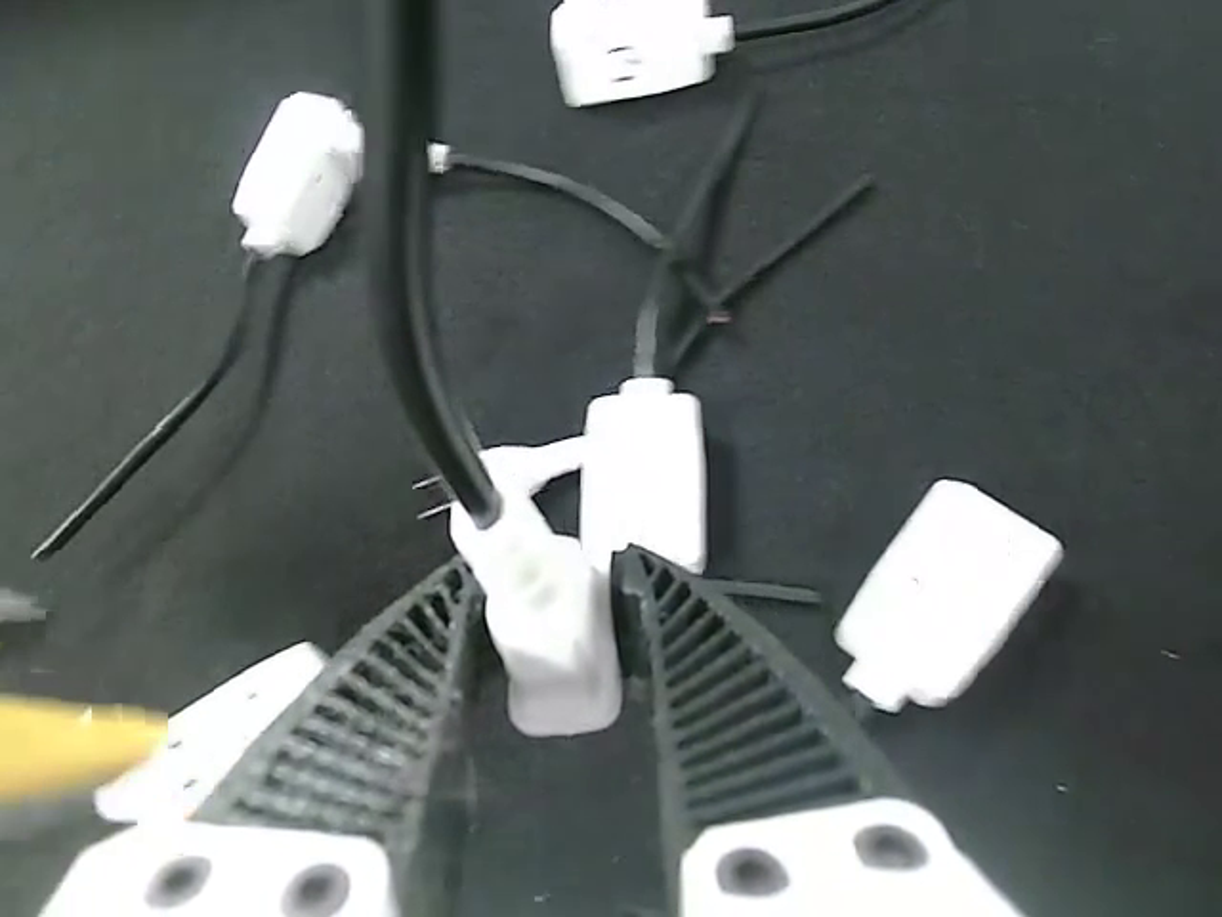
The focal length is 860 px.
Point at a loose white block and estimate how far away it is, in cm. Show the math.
Location: (949, 591)
Endpoints: (871, 701), (1007, 507)
Apparent size = sqrt((1007 - 871)^2 + (701 - 507)^2) = 237 px
Physical size ≈ 5.7 cm
Distance = focal length * physical size / apparent size = 860 * 5.7 / 237 = 20.7 cm
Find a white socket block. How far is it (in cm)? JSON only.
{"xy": [644, 480], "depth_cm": 22.9}
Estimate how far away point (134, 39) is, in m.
0.38
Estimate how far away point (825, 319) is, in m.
0.26
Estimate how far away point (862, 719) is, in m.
0.21
